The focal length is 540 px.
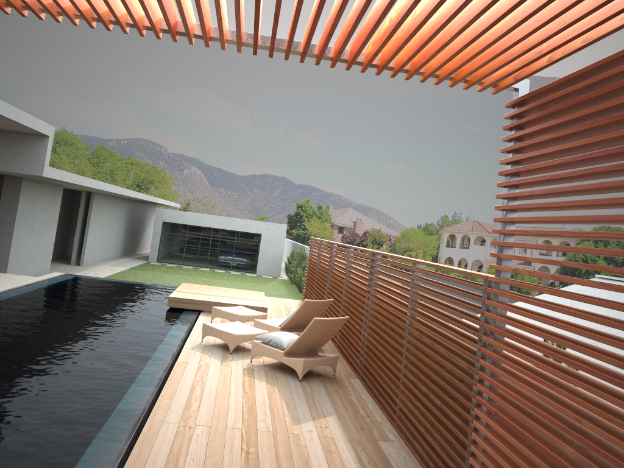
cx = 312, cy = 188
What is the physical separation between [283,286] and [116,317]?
14745mm

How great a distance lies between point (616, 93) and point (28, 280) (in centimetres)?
1242

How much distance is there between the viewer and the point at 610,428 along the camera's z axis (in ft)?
8.49

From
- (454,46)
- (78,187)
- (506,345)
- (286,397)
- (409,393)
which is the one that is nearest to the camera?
(454,46)

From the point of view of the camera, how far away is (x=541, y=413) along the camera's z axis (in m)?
3.04

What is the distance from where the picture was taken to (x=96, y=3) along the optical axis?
3.31 m

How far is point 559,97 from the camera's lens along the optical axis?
3331 mm

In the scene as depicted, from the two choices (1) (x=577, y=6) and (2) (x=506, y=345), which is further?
(2) (x=506, y=345)

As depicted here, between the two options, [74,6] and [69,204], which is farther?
[69,204]

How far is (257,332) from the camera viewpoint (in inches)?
321

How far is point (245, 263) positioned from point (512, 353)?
25402mm

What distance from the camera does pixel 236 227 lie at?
28119 mm

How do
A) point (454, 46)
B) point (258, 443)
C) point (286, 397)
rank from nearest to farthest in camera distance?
point (454, 46) < point (258, 443) < point (286, 397)

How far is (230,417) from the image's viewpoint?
17.2 ft

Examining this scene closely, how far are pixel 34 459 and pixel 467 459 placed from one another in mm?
3137

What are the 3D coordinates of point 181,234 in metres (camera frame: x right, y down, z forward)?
(-6.77, 2.39, 27.87)

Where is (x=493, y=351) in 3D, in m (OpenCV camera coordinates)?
(1.27, 1.14, 3.76)

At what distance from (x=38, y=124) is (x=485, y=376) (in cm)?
1082

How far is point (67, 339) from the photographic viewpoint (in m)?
7.41

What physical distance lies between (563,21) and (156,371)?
575cm

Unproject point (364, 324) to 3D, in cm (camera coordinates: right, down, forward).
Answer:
(73, 189, 749)

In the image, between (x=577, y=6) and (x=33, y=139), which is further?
(x=33, y=139)

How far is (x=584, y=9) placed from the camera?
8.40 ft
